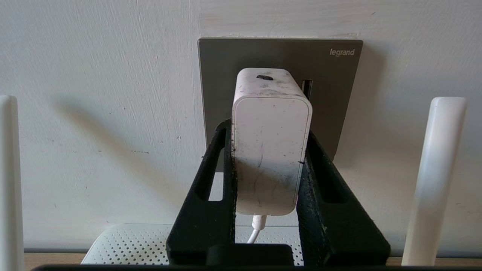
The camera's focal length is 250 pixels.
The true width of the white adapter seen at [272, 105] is 3 centimetres.
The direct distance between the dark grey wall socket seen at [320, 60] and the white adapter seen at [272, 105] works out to 6 centimetres.
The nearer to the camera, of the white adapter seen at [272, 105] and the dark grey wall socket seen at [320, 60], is the white adapter.
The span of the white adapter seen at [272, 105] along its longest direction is 7 centimetres.
